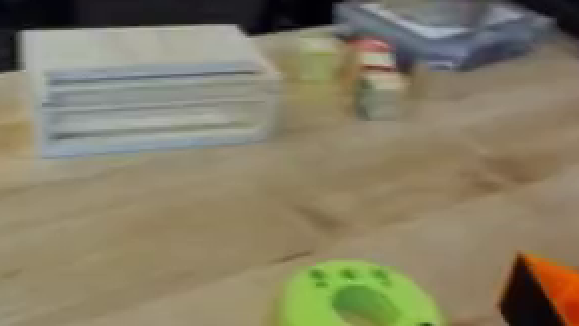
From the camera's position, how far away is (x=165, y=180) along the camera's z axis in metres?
0.520

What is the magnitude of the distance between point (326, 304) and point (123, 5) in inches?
115.47

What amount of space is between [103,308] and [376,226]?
204 millimetres

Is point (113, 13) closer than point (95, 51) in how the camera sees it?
No

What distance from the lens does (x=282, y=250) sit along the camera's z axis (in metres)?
0.474

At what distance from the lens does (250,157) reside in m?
0.567

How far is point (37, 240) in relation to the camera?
1.434 feet

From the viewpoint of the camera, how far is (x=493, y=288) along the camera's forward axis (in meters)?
0.478

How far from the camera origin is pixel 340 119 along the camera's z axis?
64.3cm

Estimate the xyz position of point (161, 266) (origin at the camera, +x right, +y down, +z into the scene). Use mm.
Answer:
(-77, 63, 438)

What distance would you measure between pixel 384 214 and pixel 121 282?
200 millimetres

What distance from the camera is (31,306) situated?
386 millimetres

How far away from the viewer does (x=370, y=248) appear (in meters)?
0.493

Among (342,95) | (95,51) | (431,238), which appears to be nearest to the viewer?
(431,238)

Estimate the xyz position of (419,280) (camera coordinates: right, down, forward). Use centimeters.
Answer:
(8.0, 7.4, 47.2)

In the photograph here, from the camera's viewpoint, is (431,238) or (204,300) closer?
(204,300)

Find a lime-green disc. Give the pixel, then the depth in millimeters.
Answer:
(362,322), 427 millimeters

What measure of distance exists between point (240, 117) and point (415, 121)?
0.530ft
